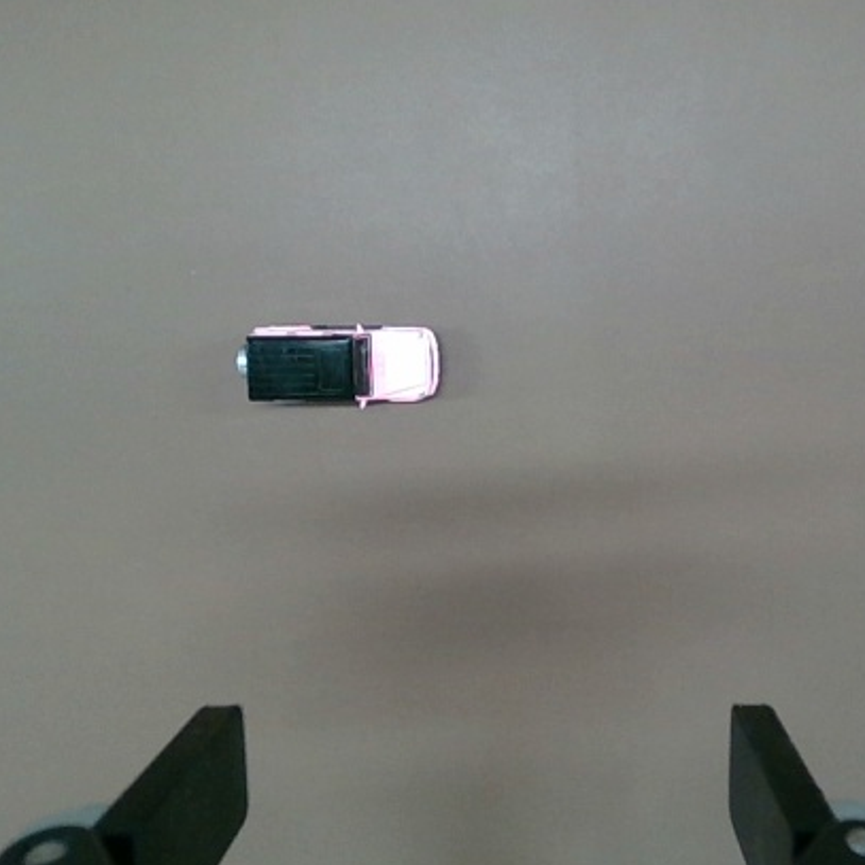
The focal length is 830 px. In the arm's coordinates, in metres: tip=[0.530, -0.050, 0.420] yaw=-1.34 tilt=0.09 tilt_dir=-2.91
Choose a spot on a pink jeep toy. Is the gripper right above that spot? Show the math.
Pink jeep toy: at (343, 366)
Spot straight below the gripper: (528, 389)
Offset right in the picture ≈ -0.124 m
Offset up in the picture ≈ 0.024 m
Picture right, in the arm's axes = (cos(yaw), sin(yaw)) = (cos(-1.34), sin(-1.34)) = (0.229, -0.973)
Picture up, in the arm's axes = (-sin(yaw), cos(yaw)) = (0.973, 0.229)
Move = offset right * picture right + offset up * picture up = -0.124 * (0.229, -0.973) + 0.024 * (0.973, 0.229) = (-0.005, 0.126) m
Target = tip + move = (0.530, -0.050) + (-0.005, 0.126) = (0.525, 0.076) m
Distance to move = sqrt((-0.005)^2 + 0.126^2) = 0.126 m
Lined up (within 0.02 m)? 0.126 >= 0.02, so no
